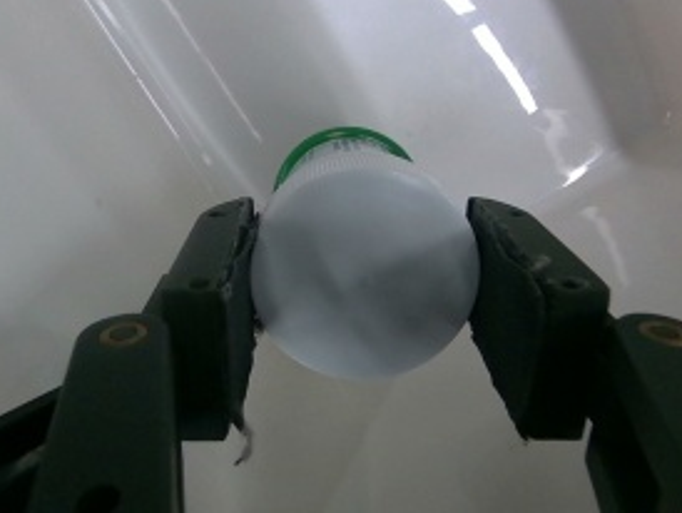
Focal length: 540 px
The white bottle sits 87 mm from the camera.
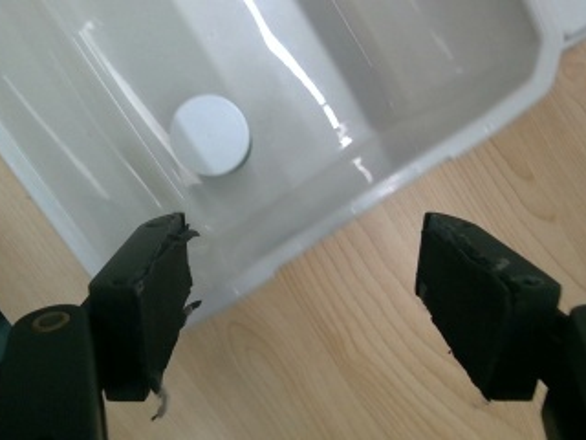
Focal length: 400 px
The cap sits 202 mm from the camera.
